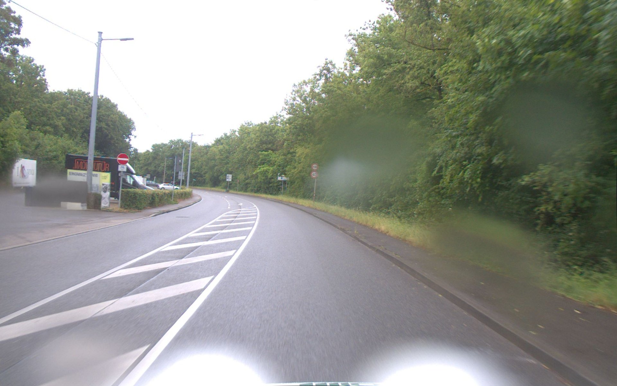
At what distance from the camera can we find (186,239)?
52.7 feet

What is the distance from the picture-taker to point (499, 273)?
9.27m

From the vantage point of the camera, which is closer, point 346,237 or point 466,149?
point 466,149

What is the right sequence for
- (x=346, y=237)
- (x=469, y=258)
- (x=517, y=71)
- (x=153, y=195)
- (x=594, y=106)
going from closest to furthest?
(x=594, y=106), (x=517, y=71), (x=469, y=258), (x=346, y=237), (x=153, y=195)

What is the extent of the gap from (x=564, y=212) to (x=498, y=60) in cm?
325

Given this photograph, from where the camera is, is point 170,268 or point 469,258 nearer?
point 170,268

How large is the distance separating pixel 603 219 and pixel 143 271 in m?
8.46

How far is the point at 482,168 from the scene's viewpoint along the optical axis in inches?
534

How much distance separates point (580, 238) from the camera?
396 inches

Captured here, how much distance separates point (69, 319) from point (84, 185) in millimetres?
23203

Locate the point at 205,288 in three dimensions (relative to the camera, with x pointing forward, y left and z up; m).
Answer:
(8.14, 1.69, -1.47)

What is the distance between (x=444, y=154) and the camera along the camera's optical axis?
50.4 ft

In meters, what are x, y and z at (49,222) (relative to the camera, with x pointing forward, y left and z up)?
(19.67, 10.01, -1.18)

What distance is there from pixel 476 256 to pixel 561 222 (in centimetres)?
194

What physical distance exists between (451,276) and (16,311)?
6.55 m

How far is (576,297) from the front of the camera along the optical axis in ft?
23.3

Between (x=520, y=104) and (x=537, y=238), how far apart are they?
3.57m

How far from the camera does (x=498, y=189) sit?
43.7 ft

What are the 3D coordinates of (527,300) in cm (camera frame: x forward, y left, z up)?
(695, -286, -142)

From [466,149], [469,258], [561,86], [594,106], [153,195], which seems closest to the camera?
[561,86]

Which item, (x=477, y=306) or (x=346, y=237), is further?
(x=346, y=237)

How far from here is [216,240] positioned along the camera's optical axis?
15.9 metres

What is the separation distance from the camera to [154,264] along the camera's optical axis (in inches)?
414
